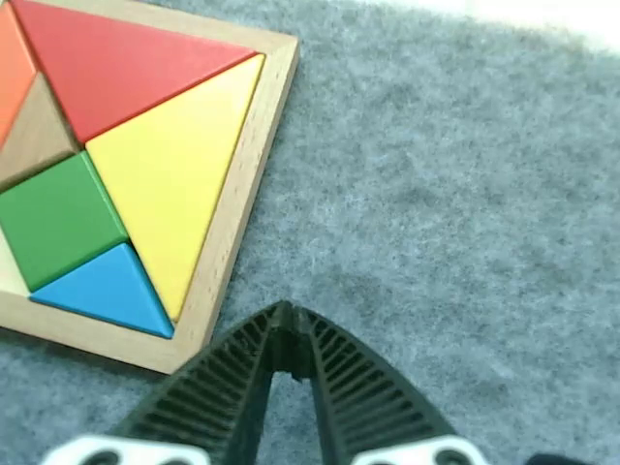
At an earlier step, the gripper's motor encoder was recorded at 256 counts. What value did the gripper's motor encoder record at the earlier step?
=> The gripper's motor encoder recorded 256 counts.
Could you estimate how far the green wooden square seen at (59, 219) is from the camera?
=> 13.6 cm.
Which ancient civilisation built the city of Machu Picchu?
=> The Inca civilisation
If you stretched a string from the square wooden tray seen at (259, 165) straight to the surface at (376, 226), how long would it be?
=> Close to 4.3 cm.
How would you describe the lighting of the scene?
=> Bright, with an overexposed top-right edge
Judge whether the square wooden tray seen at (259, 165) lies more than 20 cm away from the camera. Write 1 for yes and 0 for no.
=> 0
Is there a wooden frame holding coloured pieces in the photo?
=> Yes, a wooden frame holding coloured pieces is visible.
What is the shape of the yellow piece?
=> The yellow piece is a triangle.
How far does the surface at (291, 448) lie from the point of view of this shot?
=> Around 13.0 cm.
